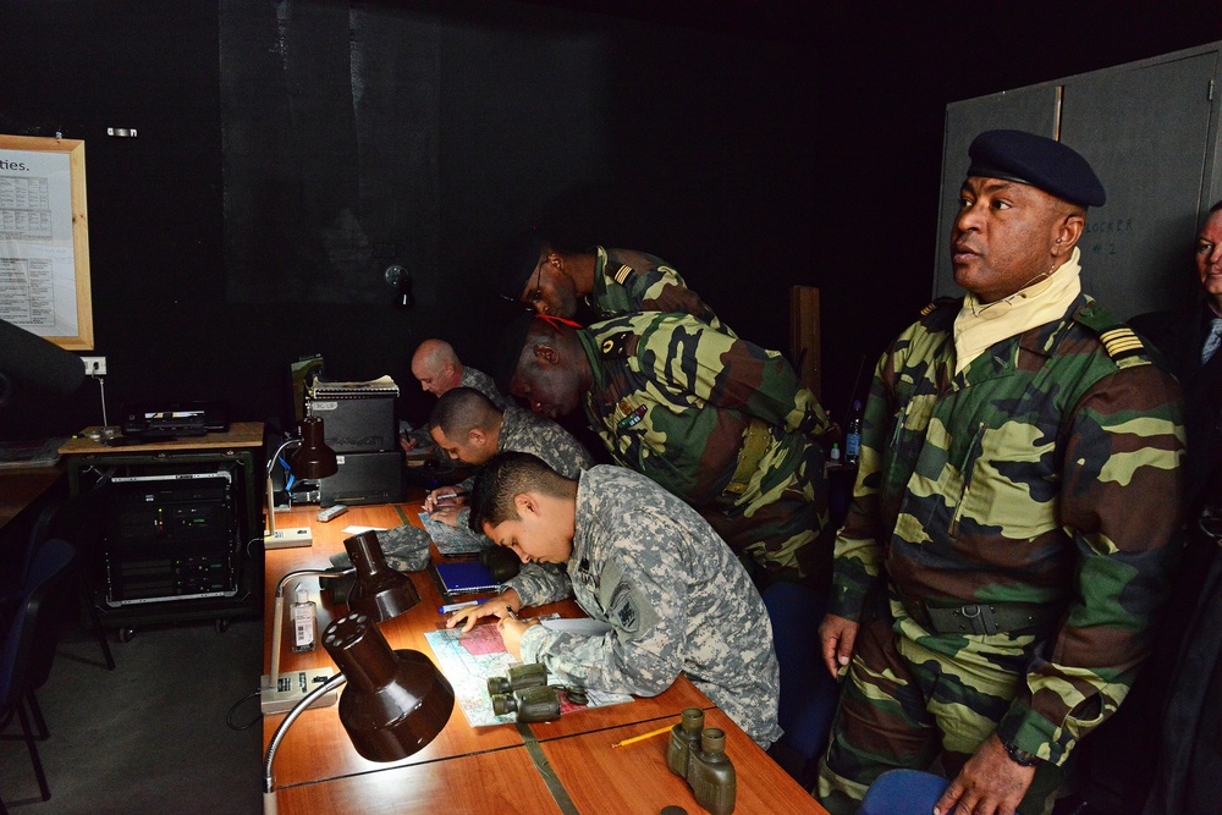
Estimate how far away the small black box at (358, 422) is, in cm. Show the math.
Opposite edges: (310, 412), (395, 411)
Actual size: about 34.9 cm
Apparent size = sqrt((395 - 310)^2 + (412 - 411)^2) = 85 px
Focal length: about 860 px
Distance = focal length * actual size / apparent size = 860 * 34.9 / 85 = 353.1 cm
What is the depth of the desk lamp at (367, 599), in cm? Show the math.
Opposite edges: (262, 711), (413, 582)
Actual size: about 30.1 cm
Apparent size = sqrt((413 - 262)^2 + (711 - 582)^2) = 199 px
Distance = focal length * actual size / apparent size = 860 * 30.1 / 199 = 130.1 cm
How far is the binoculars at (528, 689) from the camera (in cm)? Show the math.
Opposite edges: (488, 693), (556, 693)
Actual size: about 13.4 cm
Apparent size = 556 - 488 = 68 px
Distance = focal length * actual size / apparent size = 860 * 13.4 / 68 = 169.5 cm
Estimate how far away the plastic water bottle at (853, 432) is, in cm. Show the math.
Opposite edges: (855, 399), (850, 465)
Actual size: about 32.1 cm
Apparent size = sqrt((855 - 850)^2 + (465 - 399)^2) = 66 px
Distance = focal length * actual size / apparent size = 860 * 32.1 / 66 = 418.3 cm
